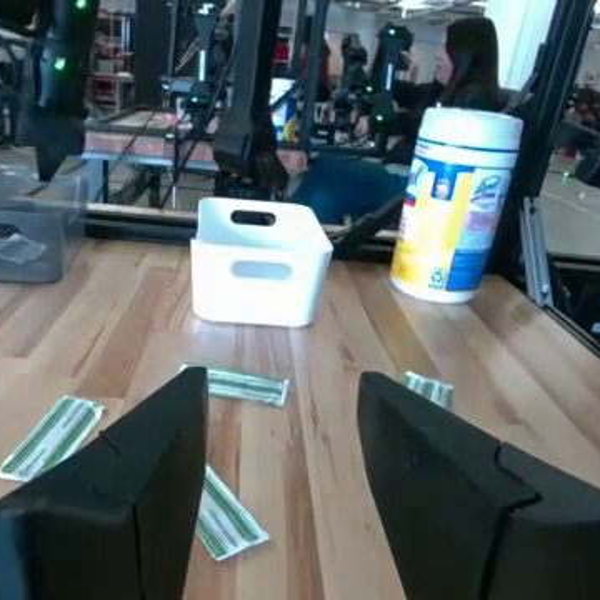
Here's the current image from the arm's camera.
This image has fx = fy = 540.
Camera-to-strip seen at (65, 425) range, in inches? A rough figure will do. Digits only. 15
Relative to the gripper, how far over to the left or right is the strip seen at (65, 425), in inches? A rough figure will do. left: 5
